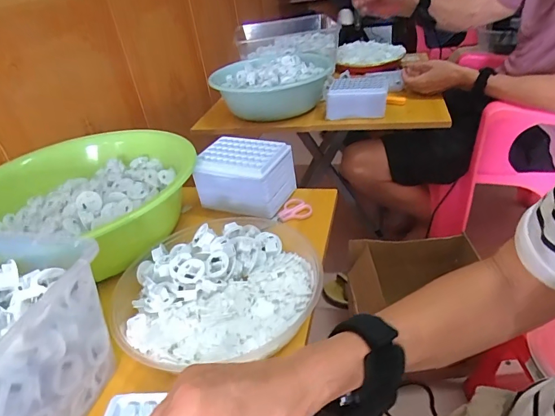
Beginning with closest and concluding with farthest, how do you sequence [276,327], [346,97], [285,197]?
[276,327] → [285,197] → [346,97]

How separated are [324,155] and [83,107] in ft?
2.235

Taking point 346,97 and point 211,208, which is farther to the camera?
point 346,97

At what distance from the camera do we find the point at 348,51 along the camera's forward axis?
120.3 cm

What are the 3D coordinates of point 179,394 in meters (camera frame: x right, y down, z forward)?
(-0.059, 0.112, 0.237)

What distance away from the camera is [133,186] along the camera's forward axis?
0.621m

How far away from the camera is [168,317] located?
42.2 centimetres

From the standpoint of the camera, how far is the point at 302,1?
7.569 feet

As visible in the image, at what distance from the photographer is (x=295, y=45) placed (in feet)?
3.957

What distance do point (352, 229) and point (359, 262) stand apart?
27.6 centimetres

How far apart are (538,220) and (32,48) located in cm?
97.8

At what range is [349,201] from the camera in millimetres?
1177

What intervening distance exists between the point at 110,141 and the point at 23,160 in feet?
0.450

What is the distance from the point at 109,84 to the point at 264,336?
0.921m

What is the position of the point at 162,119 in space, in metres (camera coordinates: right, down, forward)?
(-0.373, -0.287, 1.277)

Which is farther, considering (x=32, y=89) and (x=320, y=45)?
(x=320, y=45)

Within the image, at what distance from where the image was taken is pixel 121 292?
0.476 meters

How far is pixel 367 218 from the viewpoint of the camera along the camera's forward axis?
3.913ft

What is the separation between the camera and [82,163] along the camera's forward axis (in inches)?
26.58

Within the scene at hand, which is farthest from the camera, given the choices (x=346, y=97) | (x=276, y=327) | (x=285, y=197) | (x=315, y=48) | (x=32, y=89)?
(x=315, y=48)

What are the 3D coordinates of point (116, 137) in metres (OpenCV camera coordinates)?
(-0.279, -0.123, 0.686)

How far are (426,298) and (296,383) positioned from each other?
13.7cm

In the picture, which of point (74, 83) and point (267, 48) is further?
point (267, 48)
